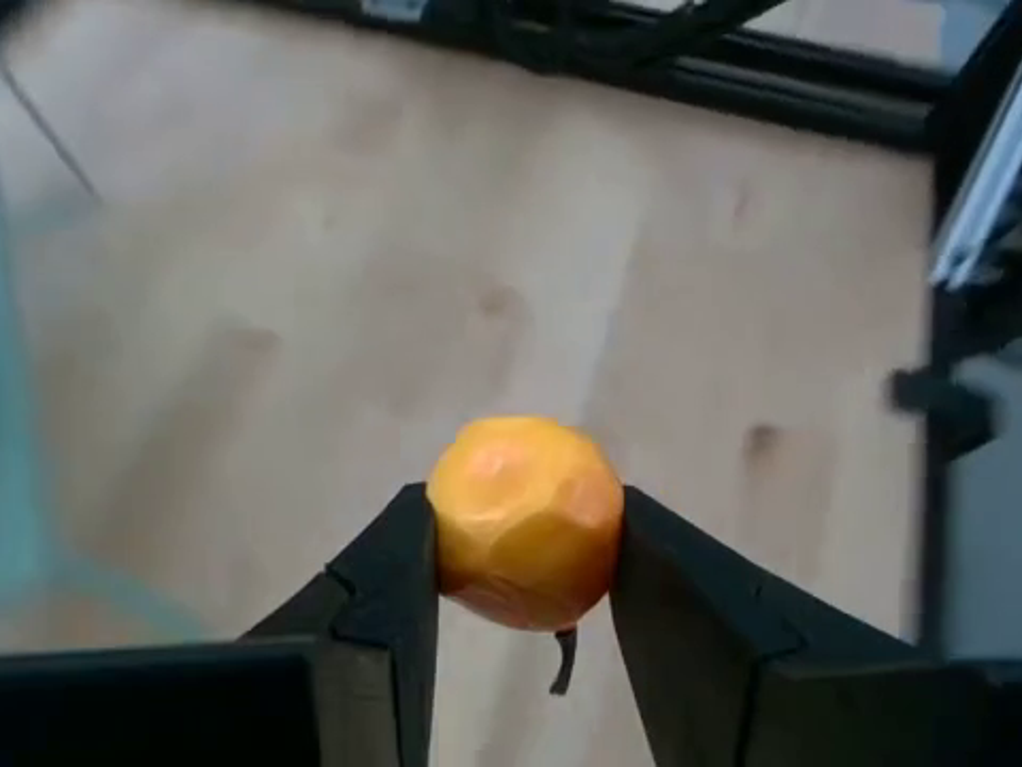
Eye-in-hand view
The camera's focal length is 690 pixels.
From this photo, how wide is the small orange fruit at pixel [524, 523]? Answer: About 2.8 cm.
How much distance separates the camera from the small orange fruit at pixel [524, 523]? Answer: About 9.1 cm.
